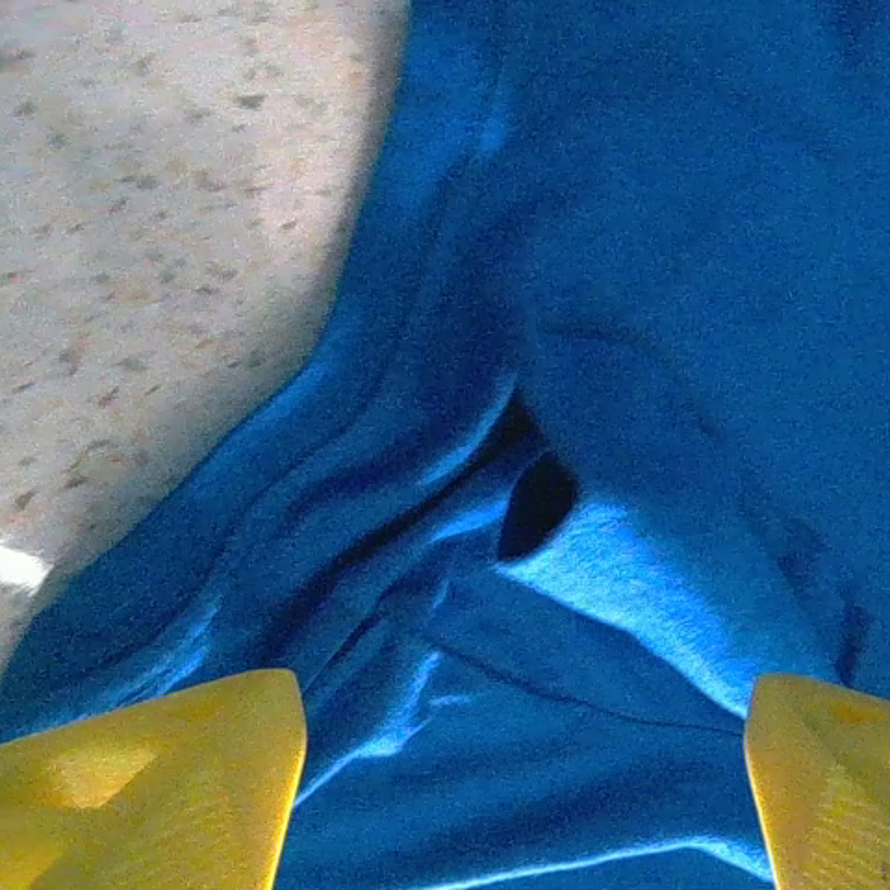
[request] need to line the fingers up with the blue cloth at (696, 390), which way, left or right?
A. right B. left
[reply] A.
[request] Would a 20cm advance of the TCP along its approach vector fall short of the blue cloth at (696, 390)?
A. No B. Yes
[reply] A.
